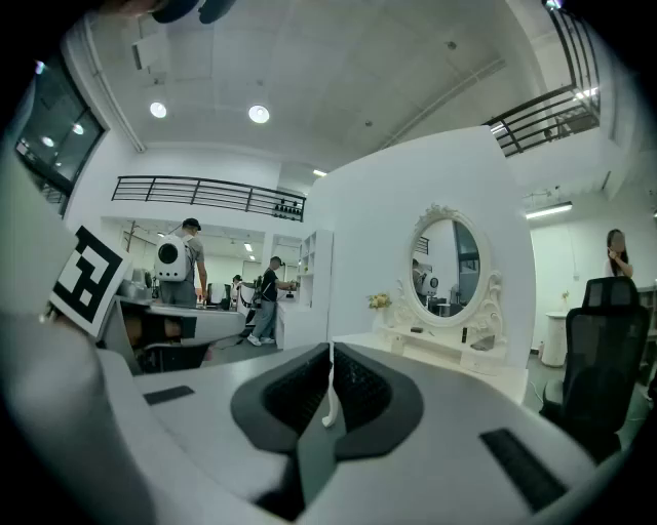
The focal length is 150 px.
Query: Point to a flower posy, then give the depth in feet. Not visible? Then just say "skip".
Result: (380, 300), 3.5 ft
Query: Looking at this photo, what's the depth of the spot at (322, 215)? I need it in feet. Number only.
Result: 9.1
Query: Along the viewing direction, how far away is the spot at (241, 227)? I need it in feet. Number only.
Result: 11.5
